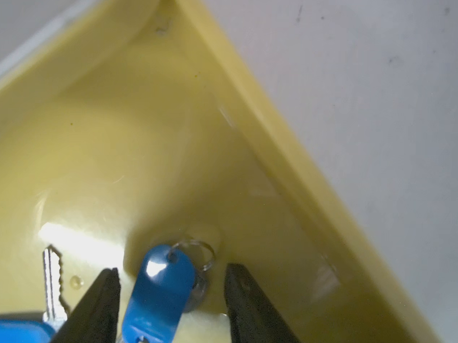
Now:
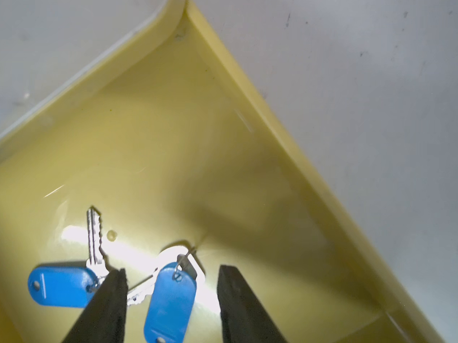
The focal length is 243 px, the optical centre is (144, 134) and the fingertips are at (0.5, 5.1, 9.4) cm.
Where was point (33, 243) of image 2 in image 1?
out of view
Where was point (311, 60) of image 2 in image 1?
[328, 63]
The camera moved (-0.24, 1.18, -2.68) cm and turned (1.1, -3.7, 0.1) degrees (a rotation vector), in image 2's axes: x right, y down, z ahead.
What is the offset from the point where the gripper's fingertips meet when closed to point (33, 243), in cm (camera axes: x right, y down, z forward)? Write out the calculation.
Same point in image 1: out of view, so can't triangulate
Estimated depth ≈ 15.0 cm
Right of the camera ≈ -6.9 cm
Down from the camera ≈ 6.3 cm
Offset = (right, down, depth) - fingertips = (-6.9, 6.3, 15.0) - (0.5, 5.1, 9.4) = (-7.4, 1.2, 5.6) cm
Between the fingers? no
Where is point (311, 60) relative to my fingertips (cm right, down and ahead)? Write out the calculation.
Same point in image 1: (328, 63)
Lens distortion: small
Without the rotation = (328, 63) rotated by (-1.1, 3.7, -0.1) degrees = (353, 64)
Shift in x = 353 - 311 = 42 px
Pixels from centre = 353 - 144 = 209 px
Depth = (focal length · move right - pixels from centre · move ahead) / shift = (243 · (-0.24) - 209 · (-2.68)) / 42 = (-58.32 - (-560.12)) / 42 = 501.8 / 42 = 11.9 cm
Right of the camera ≈ 8.1 cm
Down from the camera ≈ -3.4 cm
Offset = (right, down, depth) - fingertips = (8.1, -3.4, 11.9) - (0.5, 5.1, 9.4) = (7.6, -8.5, 2.5) cm
Between the fingers? no
